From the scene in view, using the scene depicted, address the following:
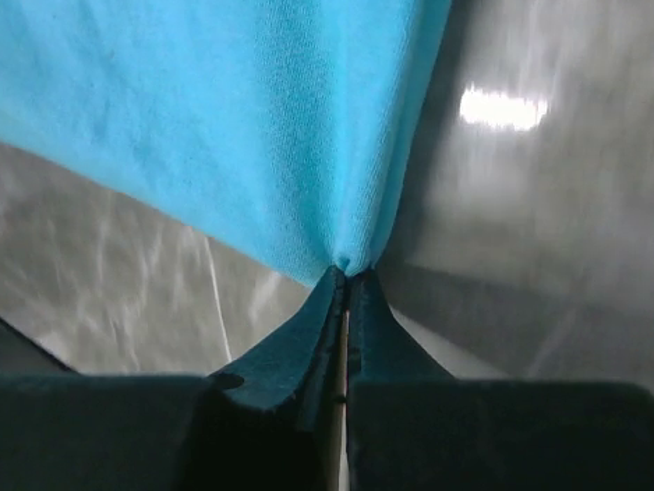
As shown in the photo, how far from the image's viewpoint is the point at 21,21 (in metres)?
0.190

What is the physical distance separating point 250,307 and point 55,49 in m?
0.107

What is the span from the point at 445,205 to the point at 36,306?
0.274 m

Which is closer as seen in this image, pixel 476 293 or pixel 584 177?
pixel 584 177

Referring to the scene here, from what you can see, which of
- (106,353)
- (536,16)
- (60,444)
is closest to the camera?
(60,444)

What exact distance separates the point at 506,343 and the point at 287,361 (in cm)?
7.0

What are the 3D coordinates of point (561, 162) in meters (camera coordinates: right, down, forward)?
(0.047, -0.017, 0.106)

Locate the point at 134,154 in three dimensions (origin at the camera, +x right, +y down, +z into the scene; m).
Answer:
(-0.059, -0.028, 0.173)

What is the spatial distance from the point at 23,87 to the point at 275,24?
118mm

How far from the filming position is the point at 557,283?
118 millimetres

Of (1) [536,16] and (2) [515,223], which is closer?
(1) [536,16]

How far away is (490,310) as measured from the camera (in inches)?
5.19

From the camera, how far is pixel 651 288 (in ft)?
0.346

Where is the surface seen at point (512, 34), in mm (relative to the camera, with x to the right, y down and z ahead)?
(36, -41, 101)

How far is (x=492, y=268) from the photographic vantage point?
12.7 centimetres

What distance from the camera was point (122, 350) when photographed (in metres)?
0.274

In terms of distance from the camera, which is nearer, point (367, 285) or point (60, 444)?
point (60, 444)

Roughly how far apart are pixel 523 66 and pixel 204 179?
0.095 meters

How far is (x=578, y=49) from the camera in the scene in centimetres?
9.5

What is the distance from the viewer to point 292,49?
5.03 inches

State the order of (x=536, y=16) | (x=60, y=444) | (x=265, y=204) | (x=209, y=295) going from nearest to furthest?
1. (x=60, y=444)
2. (x=536, y=16)
3. (x=265, y=204)
4. (x=209, y=295)

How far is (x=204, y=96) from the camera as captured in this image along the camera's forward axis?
15.0 centimetres
